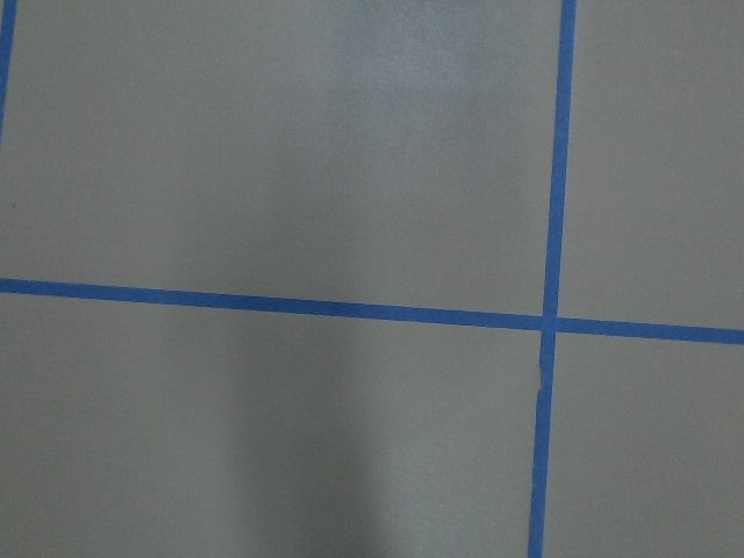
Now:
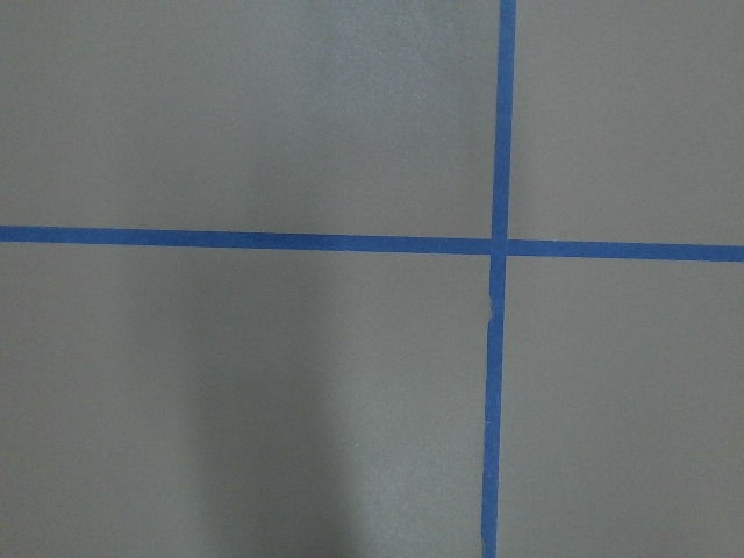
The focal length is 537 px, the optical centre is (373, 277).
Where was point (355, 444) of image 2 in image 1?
[409, 501]
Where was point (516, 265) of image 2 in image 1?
[564, 341]
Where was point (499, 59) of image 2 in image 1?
[553, 155]
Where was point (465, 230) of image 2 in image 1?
[518, 307]
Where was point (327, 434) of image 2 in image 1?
[384, 489]
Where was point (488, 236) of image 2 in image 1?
[539, 314]
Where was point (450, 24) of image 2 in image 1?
[510, 123]
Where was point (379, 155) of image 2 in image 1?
[442, 236]
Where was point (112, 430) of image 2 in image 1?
[188, 476]
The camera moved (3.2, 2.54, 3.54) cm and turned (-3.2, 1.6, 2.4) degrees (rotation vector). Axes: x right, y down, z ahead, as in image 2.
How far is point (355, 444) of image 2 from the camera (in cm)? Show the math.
Same point in image 1: (409, 501)
Lens distortion: small
Corrected for the turn = (409, 501) rotated by (3.2, -1.6, -2.4) degrees = (402, 465)
Parallax in x = 402 - 355 = 47 px
Pixels from centre = 402 - 373 = 29 px
Depth = (focal length · move right - pixels from centre · move ahead) / parallax = (537 · 3.2 - 29 · 3.54) / 47 = (1718.4 - 102.66) / 47 = 1615.74 / 47 = 34.4 cm
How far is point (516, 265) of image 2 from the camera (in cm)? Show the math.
Same point in image 1: (564, 341)
Lens distortion: small
Corrected for the turn = (564, 341) rotated by (3.2, -1.6, -2.4) degrees = (548, 303)
Parallax in y = 303 - 265 = 38 px
Pixels from centre = 303 - 277 = 26 px
Depth = (focal length · move down - pixels from centre · move ahead) / parallax = (537 · 2.54 - 26 · 3.54) / 38 = (1363.98 - 92.04) / 38 = 1271.94 / 38 = 33.5 cm
